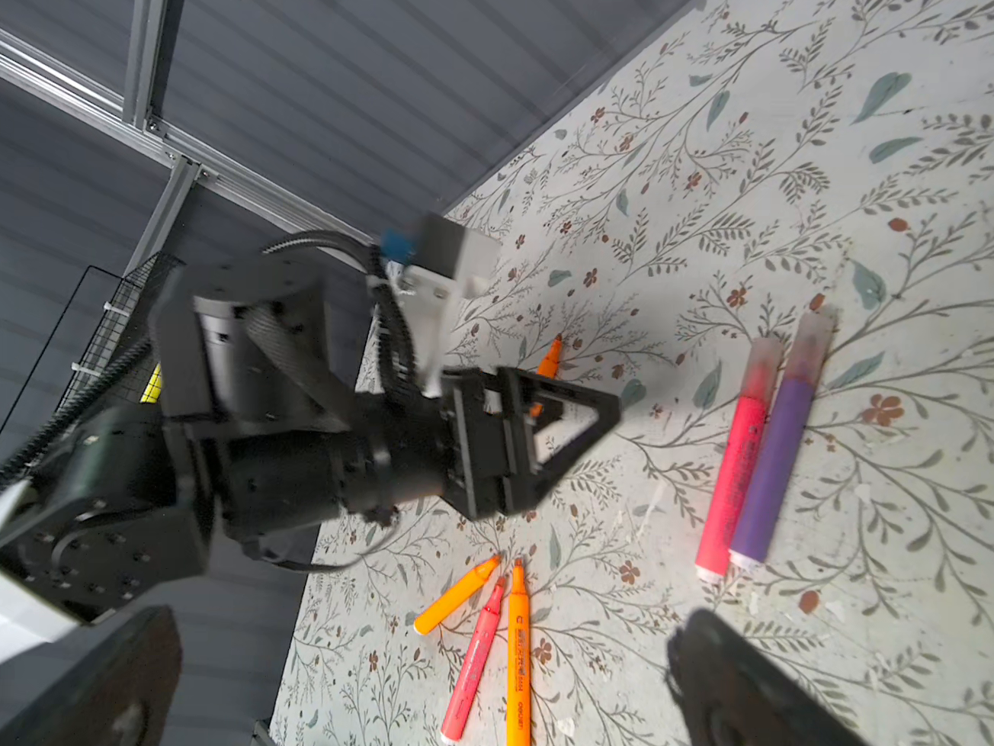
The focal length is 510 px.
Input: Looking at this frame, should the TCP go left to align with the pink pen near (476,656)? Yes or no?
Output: no
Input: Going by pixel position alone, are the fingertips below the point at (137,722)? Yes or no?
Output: no
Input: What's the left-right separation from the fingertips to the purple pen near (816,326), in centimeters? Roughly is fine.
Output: 22 centimeters right
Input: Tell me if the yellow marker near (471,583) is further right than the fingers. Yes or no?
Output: yes
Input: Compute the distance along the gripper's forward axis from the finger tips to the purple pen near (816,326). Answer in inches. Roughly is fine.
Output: 8 inches
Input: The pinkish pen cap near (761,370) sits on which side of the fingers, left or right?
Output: right
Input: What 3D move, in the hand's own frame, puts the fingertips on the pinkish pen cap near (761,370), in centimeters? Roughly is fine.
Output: 20 centimeters right, 6 centimeters down and 20 centimeters forward
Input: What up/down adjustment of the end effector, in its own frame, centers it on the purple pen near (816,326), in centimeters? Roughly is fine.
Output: 3 centimeters down
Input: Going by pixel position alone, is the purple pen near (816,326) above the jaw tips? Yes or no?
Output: yes
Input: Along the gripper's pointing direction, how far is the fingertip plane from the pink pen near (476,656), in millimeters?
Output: 194 millimeters
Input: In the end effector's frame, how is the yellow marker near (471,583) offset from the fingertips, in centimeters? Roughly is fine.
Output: 4 centimeters right, 28 centimeters down and 24 centimeters forward
